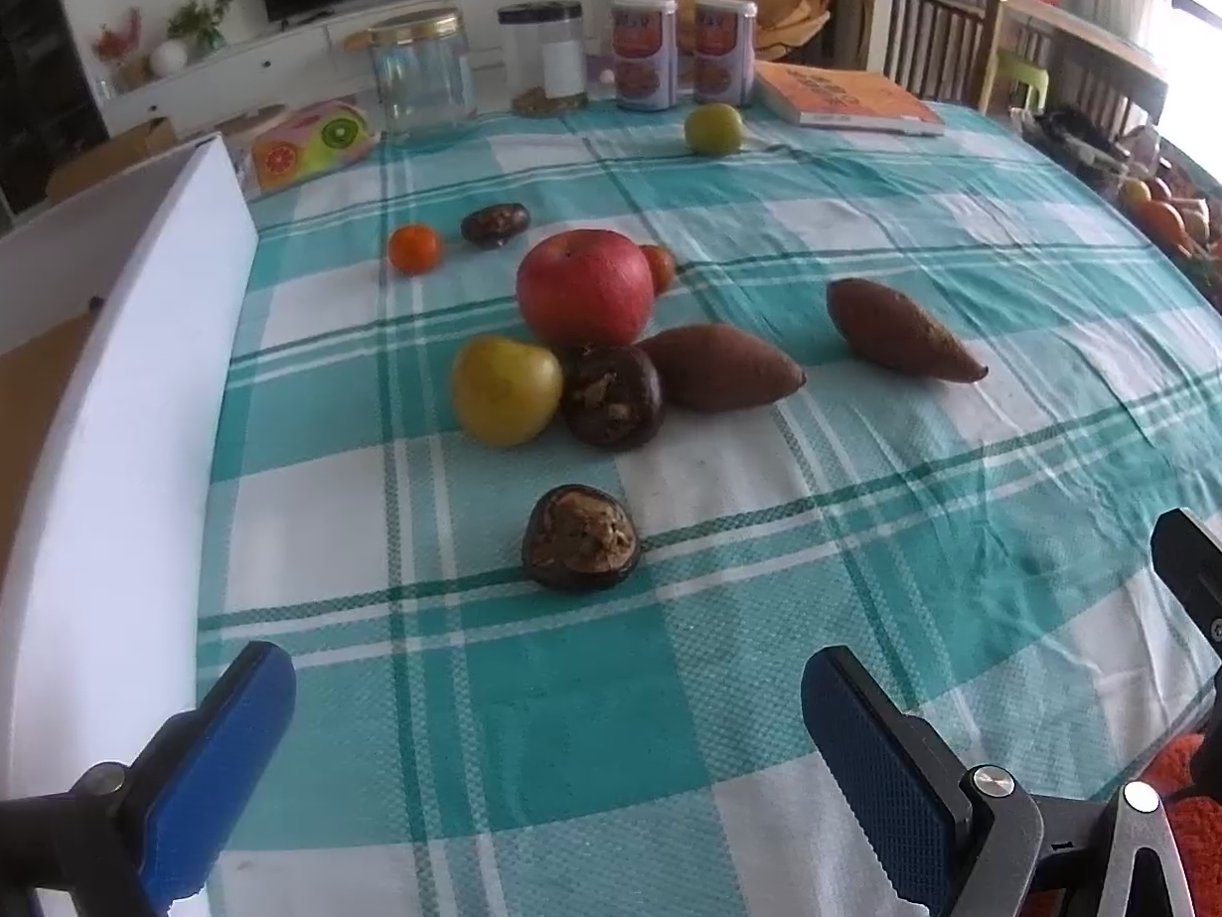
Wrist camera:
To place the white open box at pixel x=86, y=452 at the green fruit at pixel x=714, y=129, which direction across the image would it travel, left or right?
Right.

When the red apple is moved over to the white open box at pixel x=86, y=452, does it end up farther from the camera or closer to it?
Closer.

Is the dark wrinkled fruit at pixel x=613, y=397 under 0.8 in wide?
No.

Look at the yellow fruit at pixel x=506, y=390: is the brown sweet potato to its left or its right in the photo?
Right.

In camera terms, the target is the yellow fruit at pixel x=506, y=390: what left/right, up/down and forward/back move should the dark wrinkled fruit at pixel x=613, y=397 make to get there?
1.7 in left, 0.1 in up, 0.3 in back.

